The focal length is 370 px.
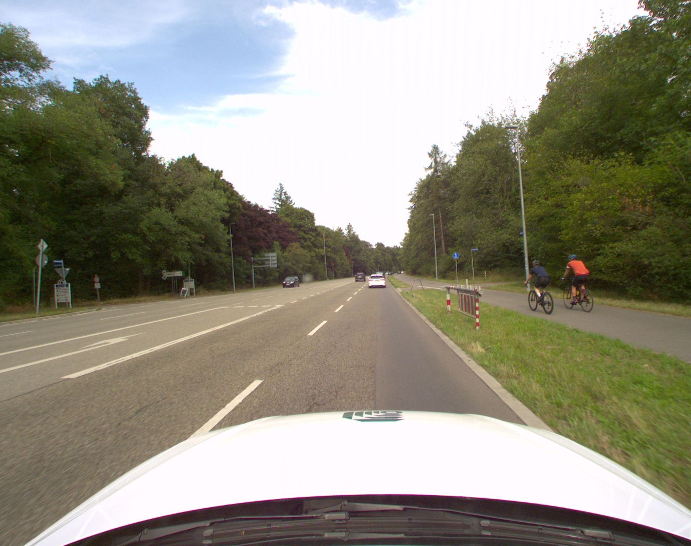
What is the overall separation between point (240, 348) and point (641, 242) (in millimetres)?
11453

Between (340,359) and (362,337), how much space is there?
2026 millimetres

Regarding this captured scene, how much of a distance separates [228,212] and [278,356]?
4304cm

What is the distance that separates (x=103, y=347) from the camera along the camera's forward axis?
9114 millimetres

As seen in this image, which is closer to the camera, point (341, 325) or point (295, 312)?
point (341, 325)

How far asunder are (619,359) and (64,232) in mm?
38775

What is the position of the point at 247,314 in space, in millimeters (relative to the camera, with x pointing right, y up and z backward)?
(-4106, -1731, -15847)

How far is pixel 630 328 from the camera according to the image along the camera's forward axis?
7722 mm

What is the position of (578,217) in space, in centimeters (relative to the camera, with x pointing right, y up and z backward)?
(963, 225, -1446)

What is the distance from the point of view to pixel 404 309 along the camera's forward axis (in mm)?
15291

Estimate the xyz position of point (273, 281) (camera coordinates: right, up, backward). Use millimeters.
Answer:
(-13134, -1618, -68387)

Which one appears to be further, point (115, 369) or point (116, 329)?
point (116, 329)

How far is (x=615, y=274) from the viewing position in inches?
516

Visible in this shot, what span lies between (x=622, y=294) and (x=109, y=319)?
68.3 ft

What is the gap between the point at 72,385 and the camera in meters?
5.86

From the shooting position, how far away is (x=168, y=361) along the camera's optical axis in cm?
724

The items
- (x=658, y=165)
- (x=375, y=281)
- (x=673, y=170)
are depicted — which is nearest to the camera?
(x=673, y=170)

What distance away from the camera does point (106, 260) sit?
36042 millimetres

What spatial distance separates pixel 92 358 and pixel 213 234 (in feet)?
107

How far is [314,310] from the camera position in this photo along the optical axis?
16183mm

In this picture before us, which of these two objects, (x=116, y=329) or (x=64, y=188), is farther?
(x=64, y=188)

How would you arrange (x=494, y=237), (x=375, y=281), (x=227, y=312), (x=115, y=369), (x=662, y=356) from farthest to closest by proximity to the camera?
1. (x=375, y=281)
2. (x=494, y=237)
3. (x=227, y=312)
4. (x=115, y=369)
5. (x=662, y=356)

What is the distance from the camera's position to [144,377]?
6.12 m
